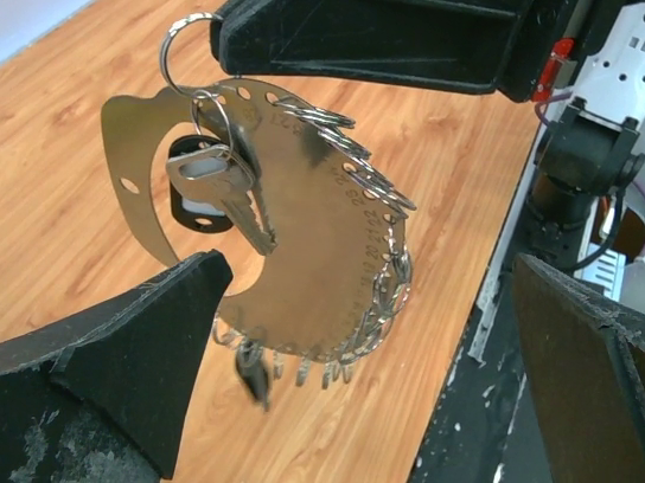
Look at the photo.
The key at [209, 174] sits 5.8 inches from the camera.
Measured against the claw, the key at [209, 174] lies left.
